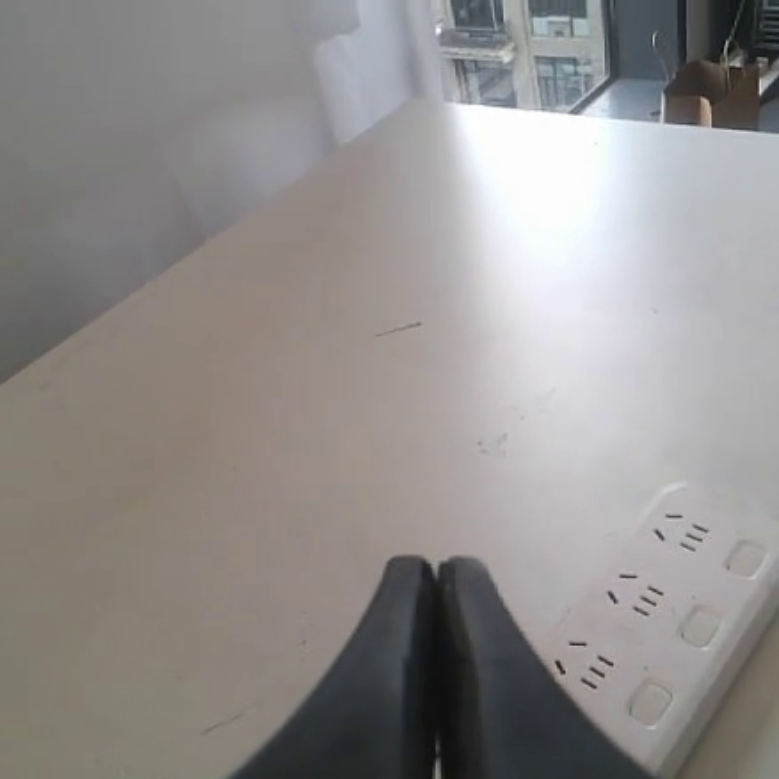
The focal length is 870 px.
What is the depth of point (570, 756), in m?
0.073
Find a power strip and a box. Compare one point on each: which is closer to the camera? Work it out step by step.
Power strip: at (653, 644), depth: about 35.3 cm
Box: at (708, 96), depth: about 163.7 cm
Comparison: 35.3 < 163.7
Closer: power strip
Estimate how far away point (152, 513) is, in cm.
51.3
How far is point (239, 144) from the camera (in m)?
0.812
